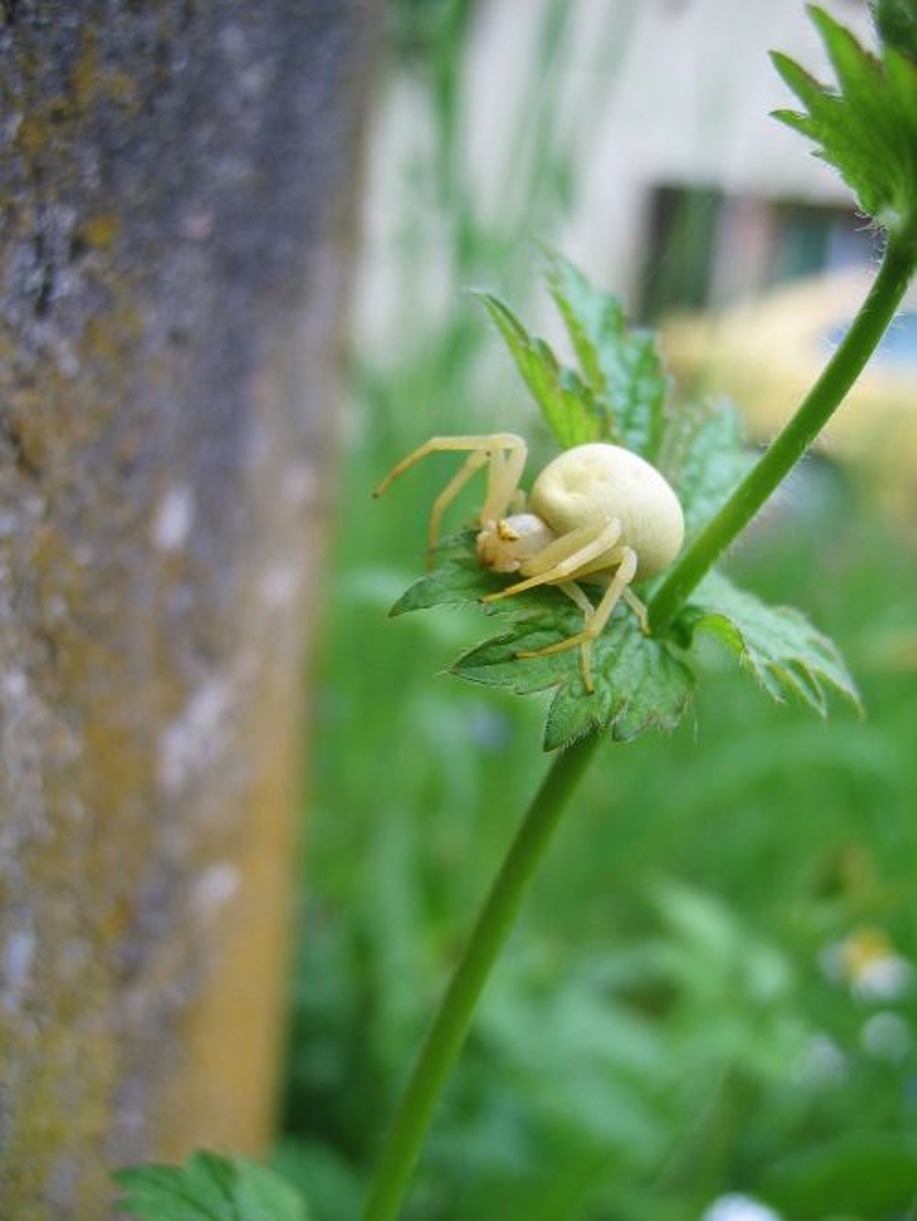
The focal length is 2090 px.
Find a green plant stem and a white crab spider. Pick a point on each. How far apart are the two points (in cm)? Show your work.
Green plant stem: pixel (474, 979), depth ≈ 11.1 cm
White crab spider: pixel (565, 525), depth ≈ 11.6 cm
Difference in the image plane ≈ 2.5 cm
Depth difference = 11.6 - 11.1 = 0.5 cm
Total distance = sqrt(difference in the image plane^2 + depth difference^2) = sqrt(2.5^2 + 0.5^2) = 2.5 cm
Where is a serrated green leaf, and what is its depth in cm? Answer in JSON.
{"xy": [551, 620], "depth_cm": 11.5}
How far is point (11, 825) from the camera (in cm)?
13.2
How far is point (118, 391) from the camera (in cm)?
13.7
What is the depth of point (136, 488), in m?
0.144
